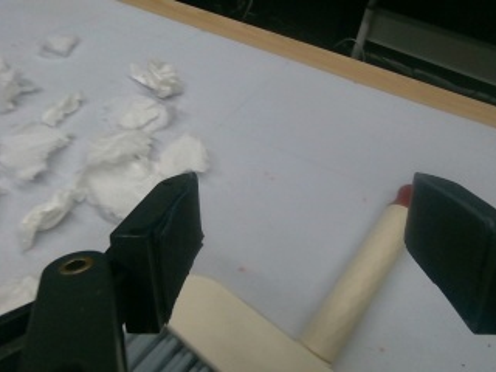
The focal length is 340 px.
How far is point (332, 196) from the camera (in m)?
0.250
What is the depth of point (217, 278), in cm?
19.4
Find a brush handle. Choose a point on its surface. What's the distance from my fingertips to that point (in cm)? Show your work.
Where the fingertips would meet: pixel (303, 205), depth ≈ 11.2 cm
Brush handle: pixel (330, 326), depth ≈ 17.5 cm
Forward = object depth − fingertip depth = 17.5 − 11.2 = 6.3 cm
Right of the fingertips ≈ 1.9 cm
Down from the fingertips ≈ 6.7 cm
Distance = √(forward² + right² + down²) = √(6.3² + 1.9² + 6.7²) = 9.4 cm
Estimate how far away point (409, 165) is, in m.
0.285
